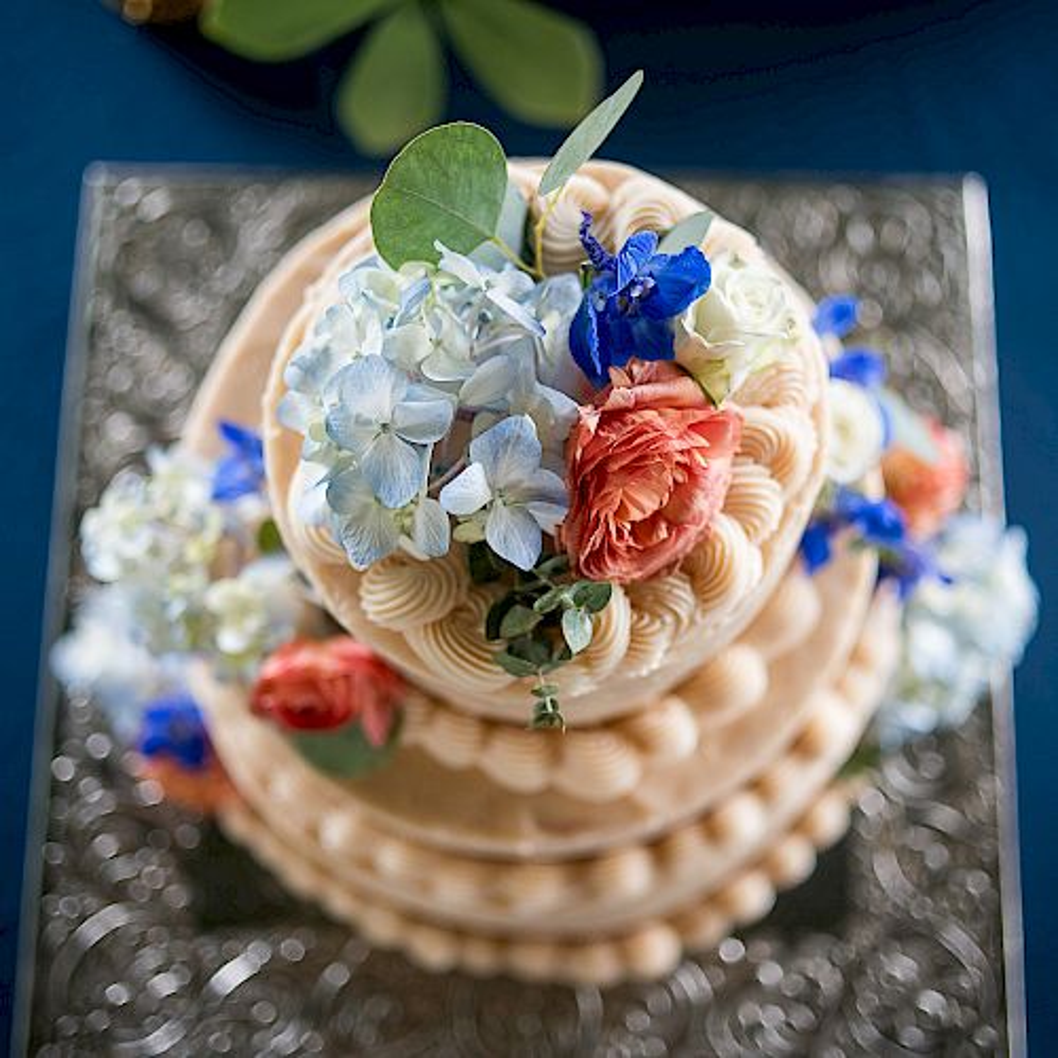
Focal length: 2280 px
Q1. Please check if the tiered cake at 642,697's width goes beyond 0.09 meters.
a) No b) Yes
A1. b) Yes

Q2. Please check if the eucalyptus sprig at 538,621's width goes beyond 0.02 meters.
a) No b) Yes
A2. b) Yes

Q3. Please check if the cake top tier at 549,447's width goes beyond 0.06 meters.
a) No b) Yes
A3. b) Yes

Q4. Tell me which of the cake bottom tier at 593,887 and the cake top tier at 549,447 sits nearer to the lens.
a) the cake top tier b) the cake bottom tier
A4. a) the cake top tier

